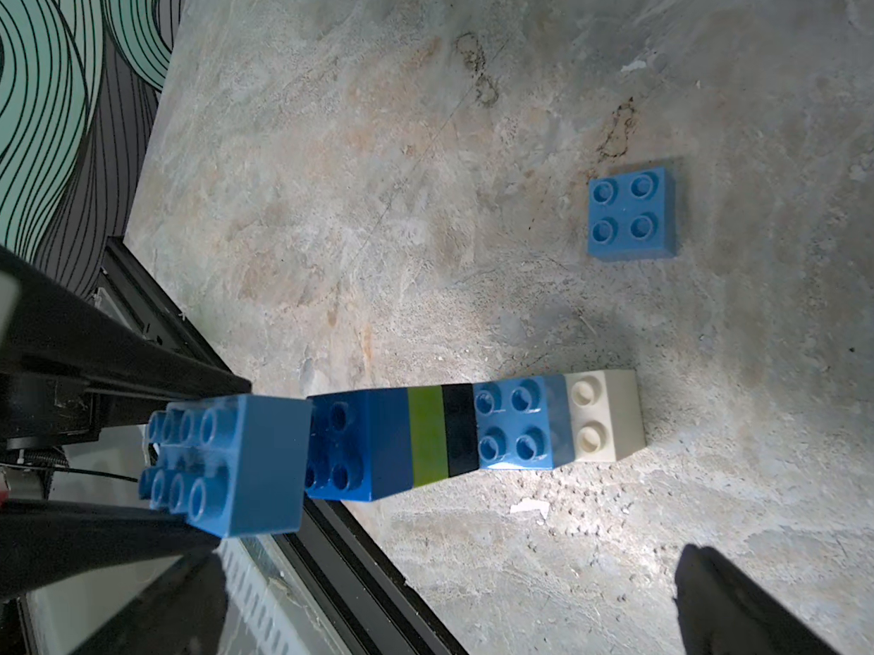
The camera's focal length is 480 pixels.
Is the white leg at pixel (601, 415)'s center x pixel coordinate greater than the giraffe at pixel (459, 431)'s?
yes

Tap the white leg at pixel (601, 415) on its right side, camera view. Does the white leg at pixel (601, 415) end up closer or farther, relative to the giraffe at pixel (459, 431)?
closer

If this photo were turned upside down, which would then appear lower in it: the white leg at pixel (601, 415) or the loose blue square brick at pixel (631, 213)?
the loose blue square brick

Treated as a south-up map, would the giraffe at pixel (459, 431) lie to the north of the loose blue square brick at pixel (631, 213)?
yes

